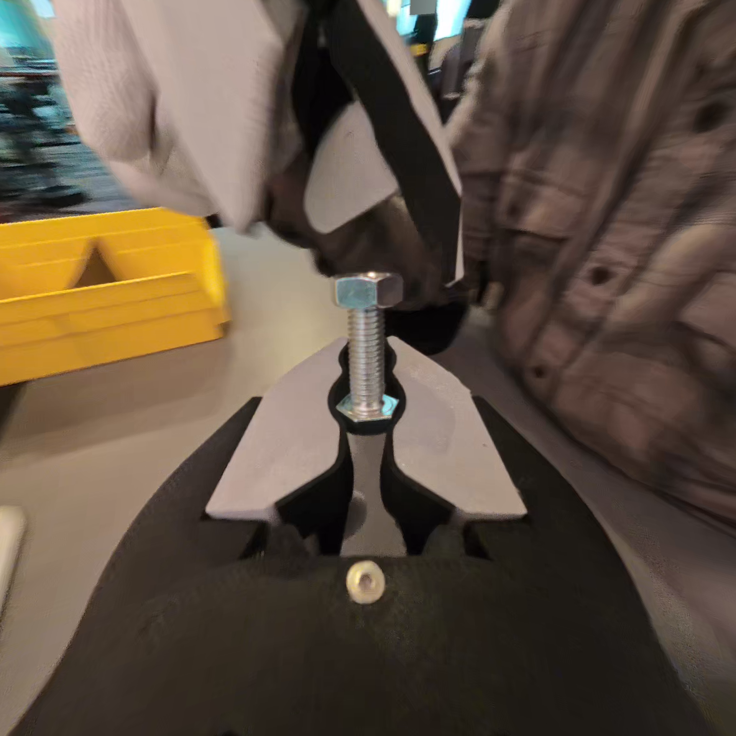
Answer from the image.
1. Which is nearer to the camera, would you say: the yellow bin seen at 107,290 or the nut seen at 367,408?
nut
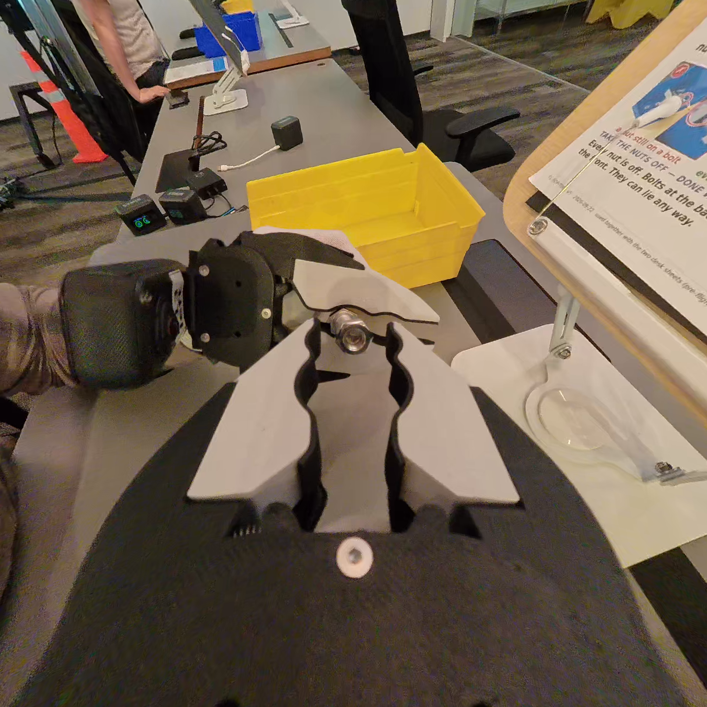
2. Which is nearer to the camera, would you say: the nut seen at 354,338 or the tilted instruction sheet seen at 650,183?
nut
